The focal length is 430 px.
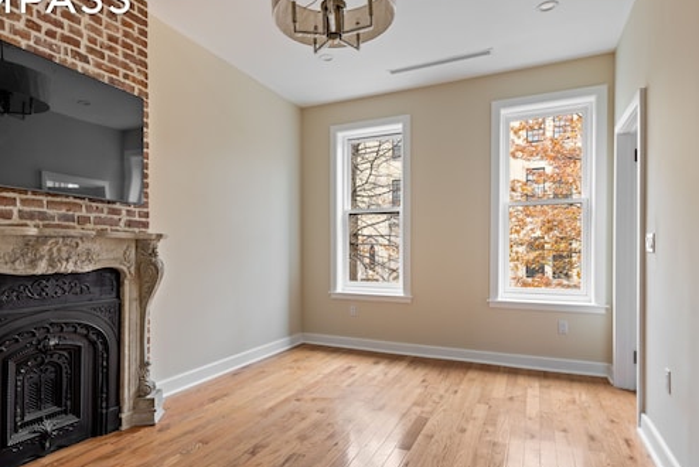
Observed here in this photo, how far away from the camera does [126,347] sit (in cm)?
270

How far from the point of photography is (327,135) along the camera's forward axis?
5161 millimetres

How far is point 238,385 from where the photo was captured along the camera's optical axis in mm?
3480

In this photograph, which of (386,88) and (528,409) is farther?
(386,88)

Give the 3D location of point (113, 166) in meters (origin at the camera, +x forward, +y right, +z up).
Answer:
(2.76, -1.55, 0.44)

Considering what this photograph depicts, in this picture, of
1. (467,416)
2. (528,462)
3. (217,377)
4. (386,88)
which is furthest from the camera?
(386,88)

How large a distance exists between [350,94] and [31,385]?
13.0 ft

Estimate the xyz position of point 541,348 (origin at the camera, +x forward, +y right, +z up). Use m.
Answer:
(4.09, 1.81, -1.10)

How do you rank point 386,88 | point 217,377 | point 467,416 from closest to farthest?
point 467,416 → point 217,377 → point 386,88

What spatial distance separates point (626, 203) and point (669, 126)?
1396mm

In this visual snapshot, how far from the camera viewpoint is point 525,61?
4123 millimetres

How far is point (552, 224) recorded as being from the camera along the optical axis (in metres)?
4.22

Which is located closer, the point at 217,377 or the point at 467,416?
the point at 467,416

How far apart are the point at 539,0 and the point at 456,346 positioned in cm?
307

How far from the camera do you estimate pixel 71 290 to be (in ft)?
7.89

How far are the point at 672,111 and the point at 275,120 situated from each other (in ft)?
11.7

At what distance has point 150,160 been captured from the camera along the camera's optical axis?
10.3 feet

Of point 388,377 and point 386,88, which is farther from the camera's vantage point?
point 386,88

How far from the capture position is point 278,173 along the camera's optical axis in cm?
481

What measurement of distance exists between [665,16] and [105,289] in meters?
3.58

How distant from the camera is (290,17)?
1717 mm

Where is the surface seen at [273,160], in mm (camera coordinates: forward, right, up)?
(4737, -845, 795)

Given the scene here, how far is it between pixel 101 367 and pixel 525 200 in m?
3.89
